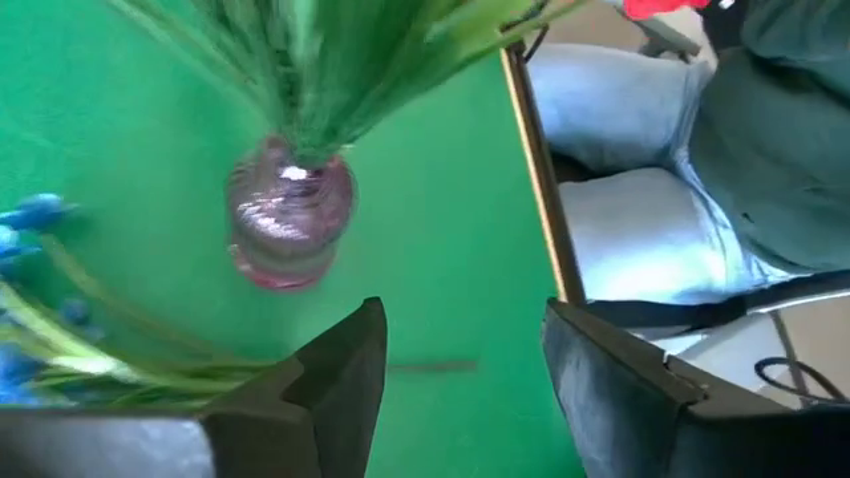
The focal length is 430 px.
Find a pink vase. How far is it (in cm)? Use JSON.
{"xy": [287, 218], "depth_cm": 19.0}
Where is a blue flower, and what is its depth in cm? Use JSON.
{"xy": [8, 242], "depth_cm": 18.6}
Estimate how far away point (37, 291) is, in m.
0.222
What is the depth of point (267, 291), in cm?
26.6
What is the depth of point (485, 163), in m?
0.359
